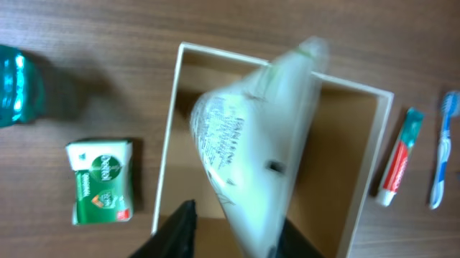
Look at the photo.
### How far is it from the fingertips to the toothpaste located at (x=410, y=131) (centimeters)? Roughly is fine.
35

### How far must the fingertips go to be at the toothbrush (centimeters)? Roughly is fine.
43

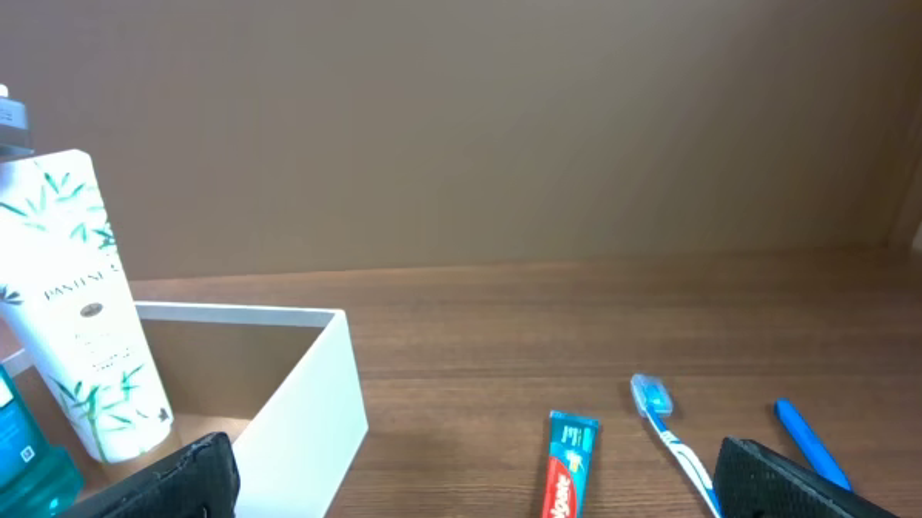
### How far is it from the fingertips to the teal mouthwash bottle (centimeters)? Roughly is fine.
29

### How far must the fingertips go to be at the toothpaste tube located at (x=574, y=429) (centimeters)? Roughly is fine.
27

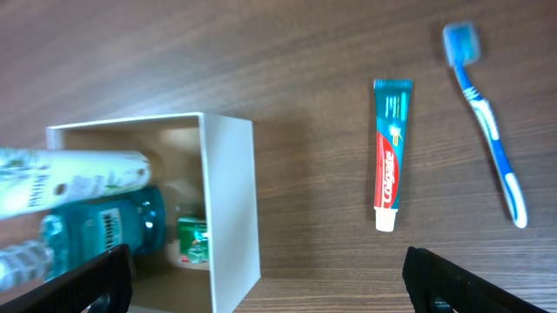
### How far is it from the fingertips to the toothpaste tube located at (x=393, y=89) (centimeters)? Roughly is fine.
23

### How far must the fingertips go to be at the toothbrush (centimeters)? Roughly is fine.
27

